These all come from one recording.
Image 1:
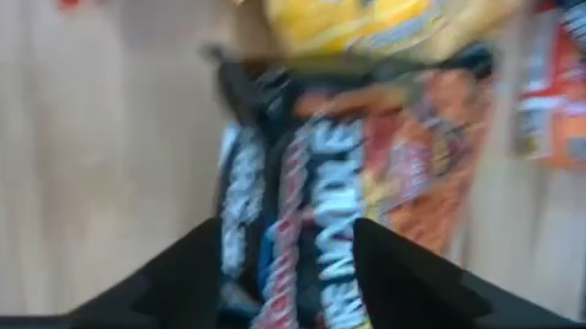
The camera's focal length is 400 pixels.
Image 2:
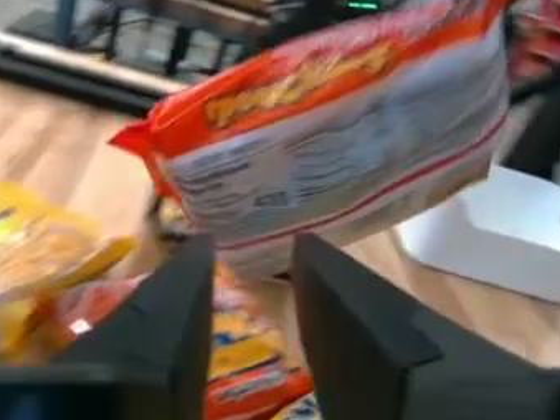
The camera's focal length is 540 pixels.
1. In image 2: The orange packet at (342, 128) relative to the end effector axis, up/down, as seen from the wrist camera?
1.2 cm up
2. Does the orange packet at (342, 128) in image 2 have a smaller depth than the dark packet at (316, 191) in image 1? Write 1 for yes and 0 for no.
0
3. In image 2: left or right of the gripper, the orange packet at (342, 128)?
right
